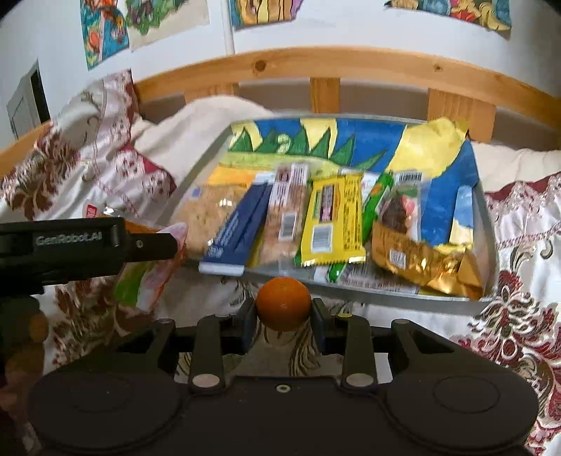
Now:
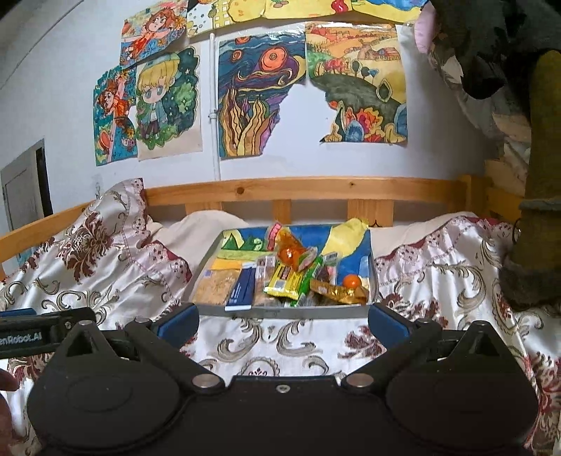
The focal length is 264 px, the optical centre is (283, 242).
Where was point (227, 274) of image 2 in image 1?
[224, 193]
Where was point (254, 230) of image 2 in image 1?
[279, 122]
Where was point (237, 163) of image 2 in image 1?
[258, 32]
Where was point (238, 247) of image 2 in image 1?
[253, 149]
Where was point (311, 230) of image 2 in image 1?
[371, 128]
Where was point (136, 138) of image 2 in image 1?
[126, 26]
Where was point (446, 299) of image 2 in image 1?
out of view
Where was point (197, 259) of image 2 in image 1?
[187, 169]
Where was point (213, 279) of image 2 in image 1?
[202, 203]
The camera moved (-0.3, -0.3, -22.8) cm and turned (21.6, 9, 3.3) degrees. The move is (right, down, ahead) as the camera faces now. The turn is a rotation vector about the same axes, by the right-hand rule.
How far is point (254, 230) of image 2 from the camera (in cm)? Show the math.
In image 1: (279, 122)
Lens distortion: too large to triangulate
Depth ≈ 62.8 cm
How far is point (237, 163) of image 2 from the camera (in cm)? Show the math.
In image 1: (258, 32)
Lens distortion: too large to triangulate
Depth ≈ 69.9 cm
